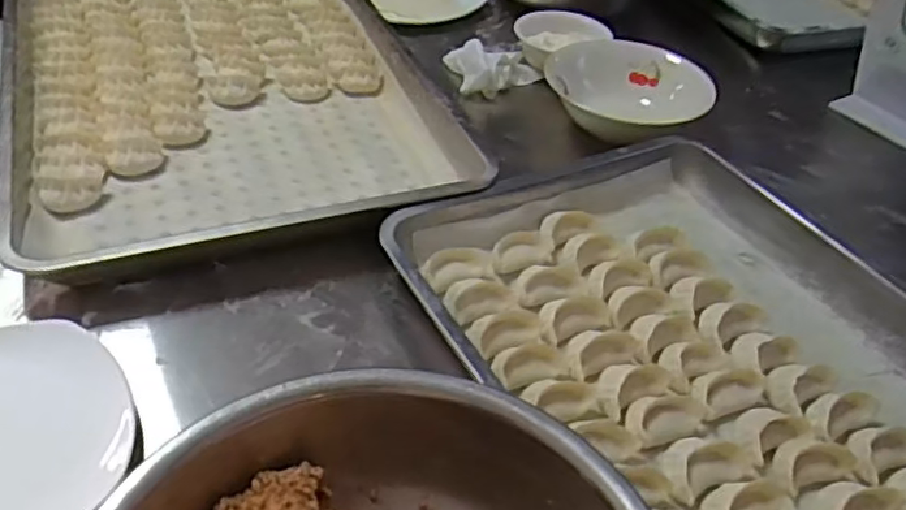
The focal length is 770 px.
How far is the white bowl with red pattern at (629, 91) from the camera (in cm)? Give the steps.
Edges: (551, 89), (713, 80)
Real size ≈ 17.3 cm
Apparent size = √((713 - 551)² + (89 - 80)²) = 162 px
Depth = focal length · real size / apparent size = 770 · 17.3 / 162 = 82.2 cm
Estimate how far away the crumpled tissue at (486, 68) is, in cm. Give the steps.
Edges: (447, 68), (534, 68)
Real size ≈ 9.9 cm
Apparent size = 534 - 447 = 87 px
Depth = focal length · real size / apparent size = 770 · 9.9 / 87 = 87.6 cm
